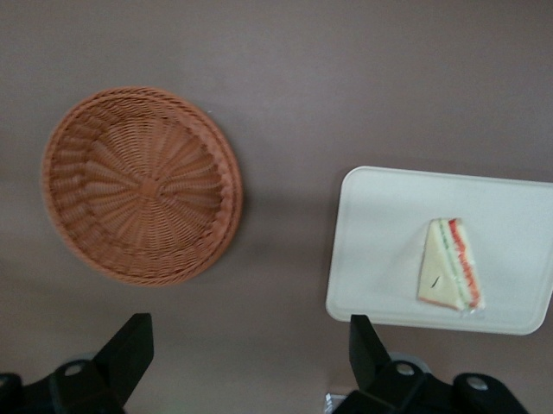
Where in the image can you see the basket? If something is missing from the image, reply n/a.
(142, 207)
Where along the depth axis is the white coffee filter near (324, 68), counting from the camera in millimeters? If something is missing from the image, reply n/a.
n/a
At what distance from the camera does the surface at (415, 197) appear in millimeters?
534
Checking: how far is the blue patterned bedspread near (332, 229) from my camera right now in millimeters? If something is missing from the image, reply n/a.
n/a
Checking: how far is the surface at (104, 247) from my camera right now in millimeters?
530
